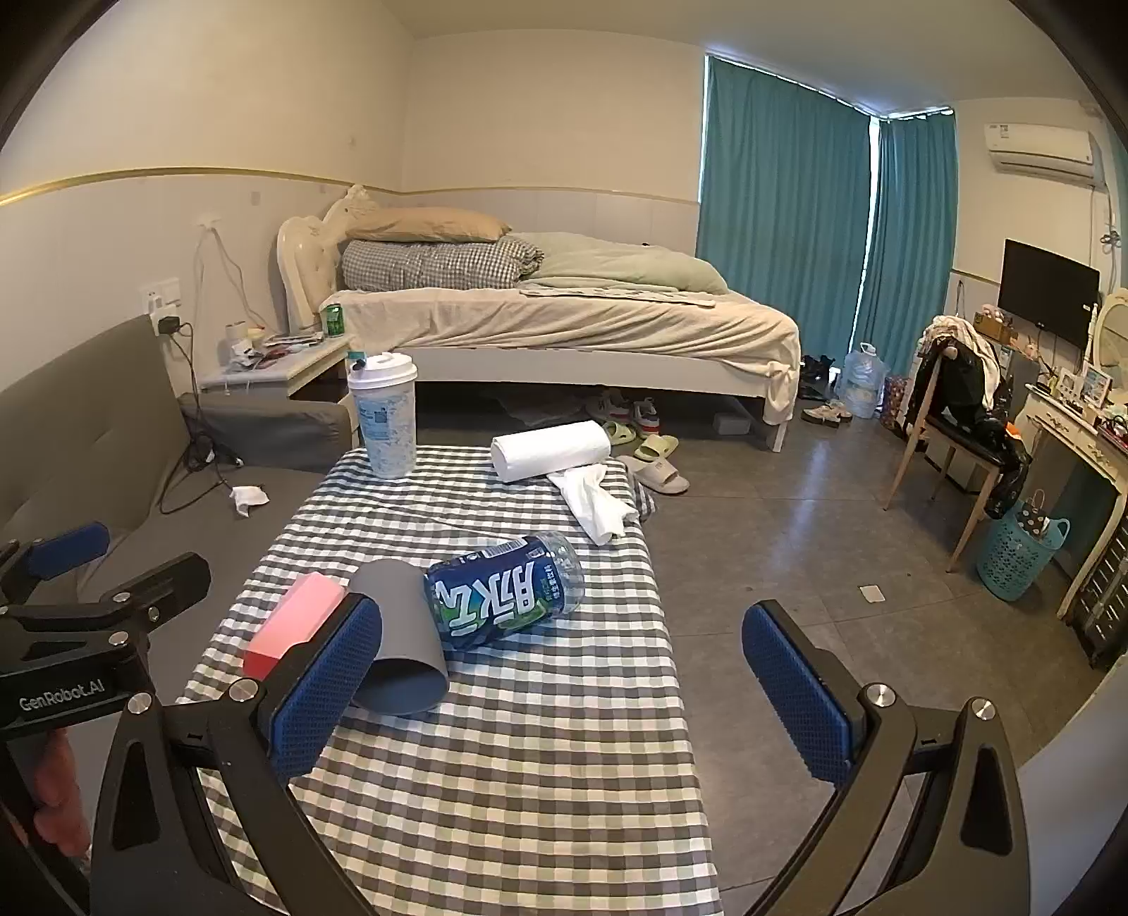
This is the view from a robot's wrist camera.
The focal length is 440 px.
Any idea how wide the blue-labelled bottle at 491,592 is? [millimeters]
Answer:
67 millimeters, roughly.
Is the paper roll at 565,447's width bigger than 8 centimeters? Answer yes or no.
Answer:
no
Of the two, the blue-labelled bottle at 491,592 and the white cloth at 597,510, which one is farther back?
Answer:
It would be the white cloth.
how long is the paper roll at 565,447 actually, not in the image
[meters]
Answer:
Maybe 0.147 meters.
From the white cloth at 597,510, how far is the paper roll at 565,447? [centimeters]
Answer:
Around 11.9 centimeters, point to point.
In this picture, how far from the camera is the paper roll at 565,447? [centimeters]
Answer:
About 53.5 centimeters.
